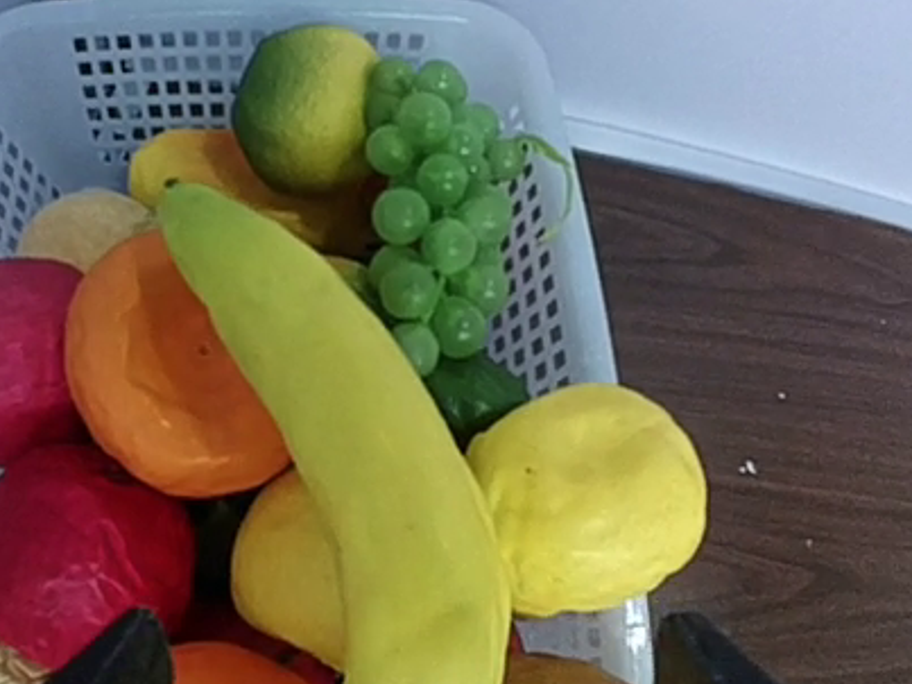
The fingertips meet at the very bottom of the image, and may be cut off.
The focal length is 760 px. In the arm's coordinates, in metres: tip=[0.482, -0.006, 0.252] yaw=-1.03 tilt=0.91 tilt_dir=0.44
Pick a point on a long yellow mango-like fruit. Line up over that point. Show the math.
Long yellow mango-like fruit: pixel (388, 476)
Going straight down, the gripper lands at: (382, 645)
Offset right in the picture: about 0.000 m
Offset up in the picture: about 0.033 m
Picture right, in the arm's axes = (cos(yaw), sin(yaw)) = (cos(-1.03), sin(-1.03)) = (0.515, -0.857)
Picture up, in the arm's axes = (-sin(yaw), cos(yaw)) = (0.857, 0.515)
Move = offset right * picture right + offset up * picture up = 0.000 * (0.515, -0.857) + 0.033 * (0.857, 0.515) = (0.028, 0.017) m
Target = tip + move = (0.482, -0.006) + (0.028, 0.017) = (0.510, 0.011) m
Length of the move = sqrt(0.028^2 + 0.017^2) = 0.033 m
Lined up to begin with (within 0.02 m)? 0.033 >= 0.02, so no
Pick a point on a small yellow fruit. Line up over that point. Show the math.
Small yellow fruit: pixel (281, 576)
Going straight down, the gripper lands at: (382, 645)
Offset right in the picture: about -0.022 m
Offset up in the picture: about 0.017 m
Picture right, in the arm's axes = (cos(yaw), sin(yaw)) = (cos(-1.03), sin(-1.03)) = (0.515, -0.857)
Picture up, in the arm's axes = (-sin(yaw), cos(yaw)) = (0.857, 0.515)
Move = offset right * picture right + offset up * picture up = -0.022 * (0.515, -0.857) + 0.017 * (0.857, 0.515) = (0.003, 0.028) m
Target = tip + move = (0.482, -0.006) + (0.003, 0.028) = (0.485, 0.022) m
Length of the move = sqrt(0.003^2 + 0.028^2) = 0.028 m
Lined up to begin with (within 0.02 m)? 0.028 >= 0.02, so no
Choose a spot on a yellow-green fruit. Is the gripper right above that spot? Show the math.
Yellow-green fruit: pixel (306, 78)
Going straight down, the gripper lands at: (382, 645)
Offset right in the picture: about -0.026 m
Offset up in the picture: about 0.198 m
Picture right, in the arm's axes = (cos(yaw), sin(yaw)) = (cos(-1.03), sin(-1.03)) = (0.515, -0.857)
Picture up, in the arm's axes = (-sin(yaw), cos(yaw)) = (0.857, 0.515)
Move = offset right * picture right + offset up * picture up = -0.026 * (0.515, -0.857) + 0.198 * (0.857, 0.515) = (0.156, 0.124) m
Target = tip + move = (0.482, -0.006) + (0.156, 0.124) = (0.638, 0.118) m
Length of the move = sqrt(0.156^2 + 0.124^2) = 0.199 m
Lined up (within 0.02 m)? 0.199 >= 0.02, so no
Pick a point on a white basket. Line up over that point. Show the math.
White basket: pixel (59, 84)
Going straight down, the gripper lands at: (382, 645)
Offset right in the picture: about -0.147 m
Offset up in the picture: about 0.228 m
Picture right, in the arm's axes = (cos(yaw), sin(yaw)) = (cos(-1.03), sin(-1.03)) = (0.515, -0.857)
Picture up, in the arm's axes = (-sin(yaw), cos(yaw)) = (0.857, 0.515)
Move = offset right * picture right + offset up * picture up = -0.147 * (0.515, -0.857) + 0.228 * (0.857, 0.515) = (0.120, 0.243) m
Target = tip + move = (0.482, -0.006) + (0.120, 0.243) = (0.602, 0.237) m
Length of the move = sqrt(0.120^2 + 0.243^2) = 0.271 m
Lined up to begin with (within 0.02 m)? 0.271 >= 0.02, so no
